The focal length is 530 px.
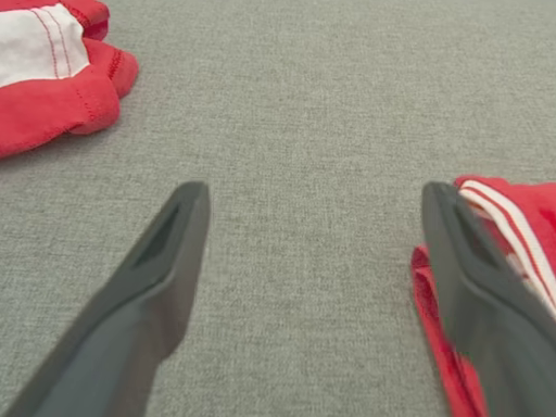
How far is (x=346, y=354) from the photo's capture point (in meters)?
0.179

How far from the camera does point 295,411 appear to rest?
168 mm

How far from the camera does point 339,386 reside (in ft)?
0.566

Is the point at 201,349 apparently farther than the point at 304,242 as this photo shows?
No

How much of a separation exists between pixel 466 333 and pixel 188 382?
0.113 metres

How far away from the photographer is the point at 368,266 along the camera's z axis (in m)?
0.201

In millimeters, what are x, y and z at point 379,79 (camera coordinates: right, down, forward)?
(56, -72, 287)

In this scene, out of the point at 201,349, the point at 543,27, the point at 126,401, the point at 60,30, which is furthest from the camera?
the point at 543,27

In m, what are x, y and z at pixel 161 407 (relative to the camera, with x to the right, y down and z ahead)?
(-0.036, 0.061, 0.168)

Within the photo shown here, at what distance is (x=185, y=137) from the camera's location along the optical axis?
24.8cm

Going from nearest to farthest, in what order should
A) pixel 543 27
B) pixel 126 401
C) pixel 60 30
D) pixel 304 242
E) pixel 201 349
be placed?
pixel 126 401
pixel 201 349
pixel 304 242
pixel 60 30
pixel 543 27

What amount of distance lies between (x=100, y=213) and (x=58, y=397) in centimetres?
15.6

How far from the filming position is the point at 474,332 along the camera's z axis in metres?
0.080

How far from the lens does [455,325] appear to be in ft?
0.276

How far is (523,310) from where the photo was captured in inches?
2.87

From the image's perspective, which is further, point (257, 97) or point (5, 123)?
point (257, 97)

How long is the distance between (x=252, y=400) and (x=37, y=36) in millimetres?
188

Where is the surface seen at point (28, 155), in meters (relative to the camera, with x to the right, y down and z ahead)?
(-0.110, -0.024, 0.235)

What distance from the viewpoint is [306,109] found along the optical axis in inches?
10.44

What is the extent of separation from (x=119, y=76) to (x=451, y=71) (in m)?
0.183

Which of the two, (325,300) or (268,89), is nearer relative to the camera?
(325,300)

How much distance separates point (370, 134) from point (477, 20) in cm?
17.3

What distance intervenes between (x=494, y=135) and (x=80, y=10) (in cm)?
21.7
